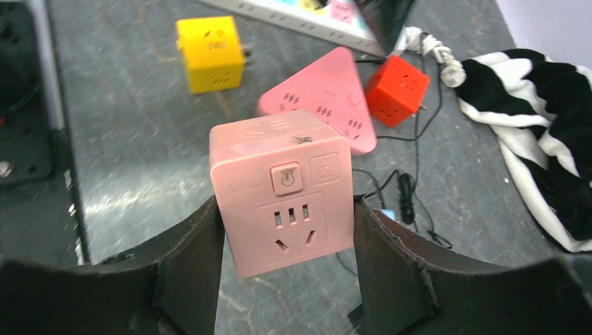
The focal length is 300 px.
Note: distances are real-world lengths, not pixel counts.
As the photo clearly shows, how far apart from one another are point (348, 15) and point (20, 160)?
412 millimetres

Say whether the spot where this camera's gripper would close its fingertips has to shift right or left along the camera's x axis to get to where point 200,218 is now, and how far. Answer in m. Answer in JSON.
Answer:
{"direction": "left", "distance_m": 0.032}

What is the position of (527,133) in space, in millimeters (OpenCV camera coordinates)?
(346, -52, 445)

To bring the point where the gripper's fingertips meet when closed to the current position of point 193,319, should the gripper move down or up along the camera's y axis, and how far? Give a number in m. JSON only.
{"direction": "down", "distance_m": 0.029}

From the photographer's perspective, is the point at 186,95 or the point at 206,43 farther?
the point at 186,95

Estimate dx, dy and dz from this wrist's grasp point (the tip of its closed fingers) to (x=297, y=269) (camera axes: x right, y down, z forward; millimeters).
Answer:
(4, 97, 190)

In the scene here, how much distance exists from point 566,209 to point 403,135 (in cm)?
25.5

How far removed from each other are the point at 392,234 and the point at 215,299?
0.072m

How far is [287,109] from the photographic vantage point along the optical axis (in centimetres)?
35.0

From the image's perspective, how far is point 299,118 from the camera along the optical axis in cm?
15.3

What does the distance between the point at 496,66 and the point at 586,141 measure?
149mm

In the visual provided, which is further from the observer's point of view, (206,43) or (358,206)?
(206,43)

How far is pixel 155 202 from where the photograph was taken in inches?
12.48

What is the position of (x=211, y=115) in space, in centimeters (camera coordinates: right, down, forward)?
(-9.8, -6.3, 35.7)

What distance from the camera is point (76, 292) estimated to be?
4.7cm

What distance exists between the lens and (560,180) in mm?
419

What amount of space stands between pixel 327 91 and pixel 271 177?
0.266 metres

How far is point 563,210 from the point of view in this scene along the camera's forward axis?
428 millimetres

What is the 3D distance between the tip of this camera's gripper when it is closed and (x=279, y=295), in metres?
0.216

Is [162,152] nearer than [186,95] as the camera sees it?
Yes

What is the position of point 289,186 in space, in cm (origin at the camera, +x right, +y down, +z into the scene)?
(-0.2, 0.7, 12.2)

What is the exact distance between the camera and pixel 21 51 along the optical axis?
30.7cm

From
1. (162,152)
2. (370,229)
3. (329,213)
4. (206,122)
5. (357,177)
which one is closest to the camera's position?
(370,229)

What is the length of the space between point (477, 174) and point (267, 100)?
0.328 m

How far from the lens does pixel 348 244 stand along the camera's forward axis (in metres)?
0.140

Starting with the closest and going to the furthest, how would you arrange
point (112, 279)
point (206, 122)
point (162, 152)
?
1. point (112, 279)
2. point (162, 152)
3. point (206, 122)

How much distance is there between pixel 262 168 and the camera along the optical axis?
0.119m
